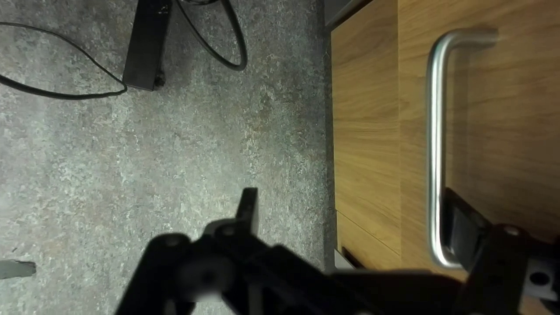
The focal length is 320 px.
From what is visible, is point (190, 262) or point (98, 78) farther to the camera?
point (98, 78)

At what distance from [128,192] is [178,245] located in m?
0.830

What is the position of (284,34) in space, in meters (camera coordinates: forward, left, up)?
(0.886, -0.008, 0.340)

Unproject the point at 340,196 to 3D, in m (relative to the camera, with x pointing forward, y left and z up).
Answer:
(0.820, -0.150, -0.098)

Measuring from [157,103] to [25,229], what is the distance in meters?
0.451

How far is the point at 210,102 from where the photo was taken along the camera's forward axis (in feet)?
2.838

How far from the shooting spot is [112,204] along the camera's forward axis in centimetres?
84.1

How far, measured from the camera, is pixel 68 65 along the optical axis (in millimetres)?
783

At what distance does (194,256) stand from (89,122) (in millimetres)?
843

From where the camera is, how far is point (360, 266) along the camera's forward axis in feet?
2.376

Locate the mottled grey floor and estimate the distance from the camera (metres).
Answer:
[166,145], 0.854 metres

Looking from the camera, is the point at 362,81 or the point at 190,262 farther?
the point at 362,81

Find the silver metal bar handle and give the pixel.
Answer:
(436, 131)

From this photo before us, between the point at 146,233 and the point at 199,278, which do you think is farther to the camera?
the point at 146,233

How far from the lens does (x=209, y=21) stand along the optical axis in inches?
33.17

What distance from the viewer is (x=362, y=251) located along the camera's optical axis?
71.2cm

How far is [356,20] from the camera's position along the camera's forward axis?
677 millimetres

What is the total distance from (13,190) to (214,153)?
49.0 cm

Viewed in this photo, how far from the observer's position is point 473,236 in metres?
0.125
